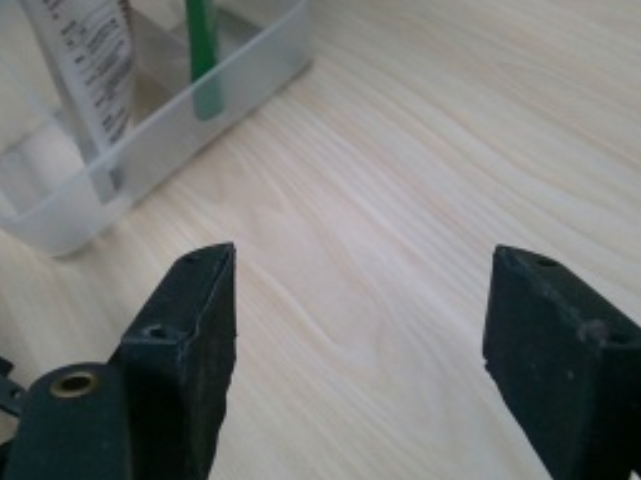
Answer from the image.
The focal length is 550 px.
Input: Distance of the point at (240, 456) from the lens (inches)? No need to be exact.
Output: 9 in, roughly.
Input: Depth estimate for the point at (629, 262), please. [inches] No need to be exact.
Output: I'd say 10 in.
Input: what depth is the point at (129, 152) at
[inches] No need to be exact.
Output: Roughly 11 in from the viewpoint.
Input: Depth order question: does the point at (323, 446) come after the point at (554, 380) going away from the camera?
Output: Yes
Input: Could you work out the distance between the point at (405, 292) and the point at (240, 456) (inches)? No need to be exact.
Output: Around 4 in.
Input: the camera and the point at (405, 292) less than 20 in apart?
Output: Yes
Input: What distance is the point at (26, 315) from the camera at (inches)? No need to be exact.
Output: 12 in, roughly.
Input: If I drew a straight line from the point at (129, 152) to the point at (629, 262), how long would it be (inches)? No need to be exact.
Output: approx 10 in
